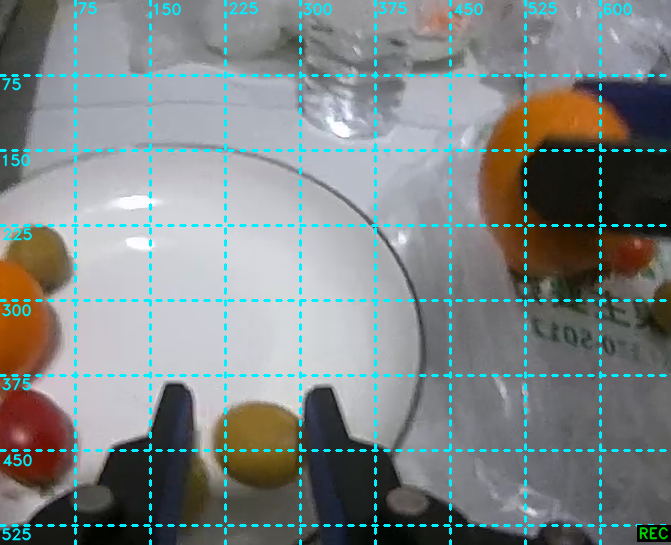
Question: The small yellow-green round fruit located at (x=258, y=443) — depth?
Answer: 12.8 centimetres

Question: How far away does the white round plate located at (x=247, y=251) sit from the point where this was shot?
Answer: 20.7 centimetres

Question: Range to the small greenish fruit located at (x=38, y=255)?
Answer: 16.6 centimetres

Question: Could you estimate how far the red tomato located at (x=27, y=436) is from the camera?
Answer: 11.7 centimetres

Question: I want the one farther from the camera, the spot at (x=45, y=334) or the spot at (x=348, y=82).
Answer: the spot at (x=348, y=82)

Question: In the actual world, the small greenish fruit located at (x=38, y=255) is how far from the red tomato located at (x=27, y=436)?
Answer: 7.5 centimetres

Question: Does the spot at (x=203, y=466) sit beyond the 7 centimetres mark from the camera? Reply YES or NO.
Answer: YES

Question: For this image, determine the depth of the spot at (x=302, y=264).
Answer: 20.1 centimetres

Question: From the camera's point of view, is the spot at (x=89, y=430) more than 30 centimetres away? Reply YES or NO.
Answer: NO

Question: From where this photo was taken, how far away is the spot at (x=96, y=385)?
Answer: 15.7 centimetres

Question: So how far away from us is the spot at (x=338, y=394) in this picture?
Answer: 16.6 centimetres

